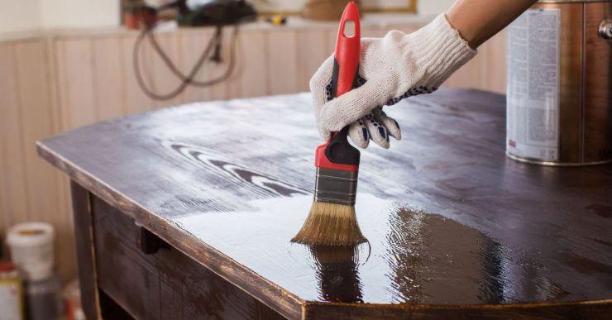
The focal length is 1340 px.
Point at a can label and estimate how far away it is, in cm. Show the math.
Pixel: (533, 85)
Opposite edges: (531, 158), (536, 9)
Span in pixels = √((536 − 531)² + (158 − 9)²) = 149 px
Real span ≈ 16.6 cm
Depth = focal length × real span / span in pixels = 1340 × 16.6 / 149 = 149.3 cm
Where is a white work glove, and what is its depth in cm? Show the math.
Pixel: (388, 80)
Opposite edges: (318, 126), (457, 34)
Span in pixels = √((457 − 318)² + (126 − 34)²) = 167 px
Real span ≈ 17.2 cm
Depth = focal length × real span / span in pixels = 1340 × 17.2 / 167 = 138.0 cm
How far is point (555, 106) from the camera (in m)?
1.484
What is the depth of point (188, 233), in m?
1.367
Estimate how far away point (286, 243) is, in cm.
133.9
